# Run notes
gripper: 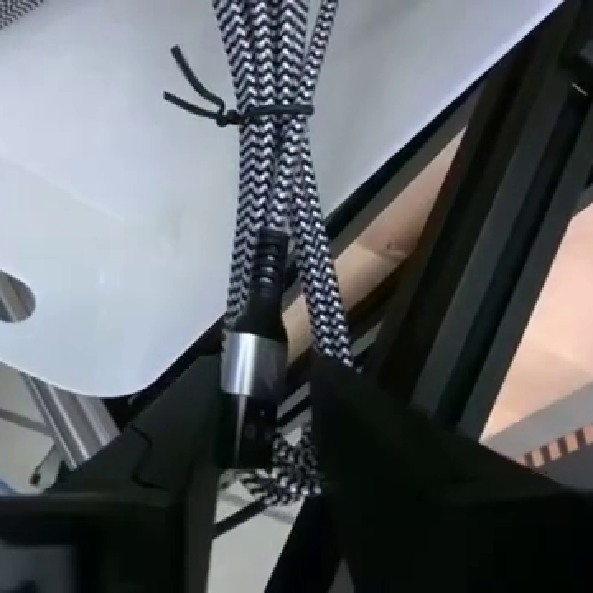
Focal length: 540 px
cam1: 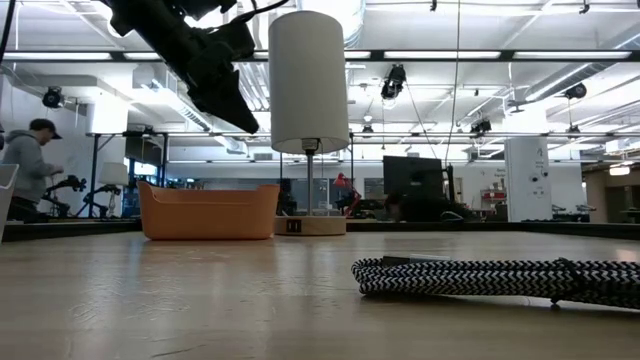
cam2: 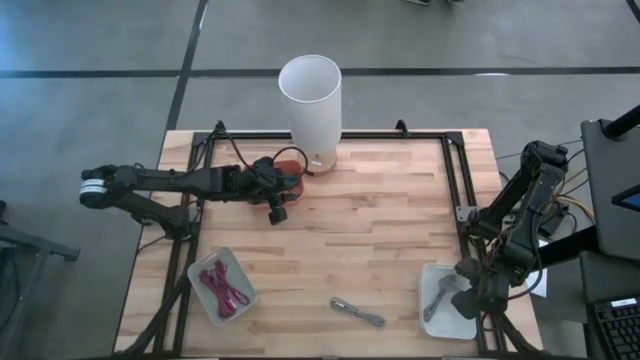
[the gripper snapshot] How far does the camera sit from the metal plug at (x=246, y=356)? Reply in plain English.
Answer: 0.097 metres, roughly.
